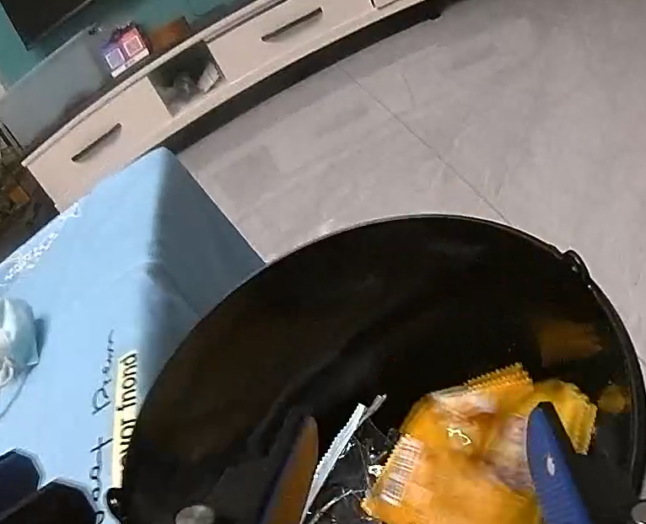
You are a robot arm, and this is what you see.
I need to know which is nearer the camera, the surface at 36,499 or the white TV cabinet at pixel 300,34. Answer in a sentence. If something is missing from the image, reply "not visible".

In the depth comparison of the surface at 36,499 and the white TV cabinet at pixel 300,34, the closer one is the surface at 36,499.

Is there a black round bin in this image?

Yes

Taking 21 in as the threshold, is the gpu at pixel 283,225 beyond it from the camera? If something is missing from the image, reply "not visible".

not visible

